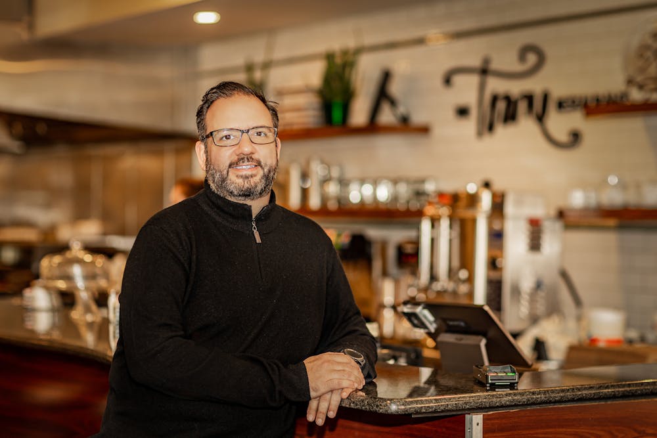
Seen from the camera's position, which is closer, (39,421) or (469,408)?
(469,408)

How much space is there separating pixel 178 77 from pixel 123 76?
58cm

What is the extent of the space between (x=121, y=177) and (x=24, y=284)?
1341 millimetres

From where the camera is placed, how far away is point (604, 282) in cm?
494

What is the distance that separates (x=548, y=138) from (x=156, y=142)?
148 inches

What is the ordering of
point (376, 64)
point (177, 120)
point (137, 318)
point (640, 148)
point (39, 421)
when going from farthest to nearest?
point (177, 120), point (376, 64), point (640, 148), point (39, 421), point (137, 318)

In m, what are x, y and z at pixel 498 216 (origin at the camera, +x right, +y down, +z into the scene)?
(0.98, -0.02, 4.68)

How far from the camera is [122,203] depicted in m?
7.43

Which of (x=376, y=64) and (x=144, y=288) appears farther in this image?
(x=376, y=64)

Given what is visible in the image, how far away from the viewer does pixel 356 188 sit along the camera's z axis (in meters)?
5.88

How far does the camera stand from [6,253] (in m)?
6.62

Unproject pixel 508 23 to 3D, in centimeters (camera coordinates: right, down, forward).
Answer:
(119, -129, 534)

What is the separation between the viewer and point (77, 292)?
13.5ft

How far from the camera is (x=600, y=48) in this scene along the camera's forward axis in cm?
492

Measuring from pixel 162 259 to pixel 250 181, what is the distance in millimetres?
330

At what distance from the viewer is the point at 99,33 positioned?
6.32 metres

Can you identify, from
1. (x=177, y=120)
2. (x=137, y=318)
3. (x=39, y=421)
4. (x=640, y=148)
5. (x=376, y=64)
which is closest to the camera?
(x=137, y=318)

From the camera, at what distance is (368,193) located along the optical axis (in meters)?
5.79

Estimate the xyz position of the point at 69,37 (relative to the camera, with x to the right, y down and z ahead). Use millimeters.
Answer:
(-2050, -1438, 6402)

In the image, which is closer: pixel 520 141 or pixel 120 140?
pixel 520 141

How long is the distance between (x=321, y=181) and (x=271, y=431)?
4053 millimetres

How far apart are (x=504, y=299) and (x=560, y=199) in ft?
2.83

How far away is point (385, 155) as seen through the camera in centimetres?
609
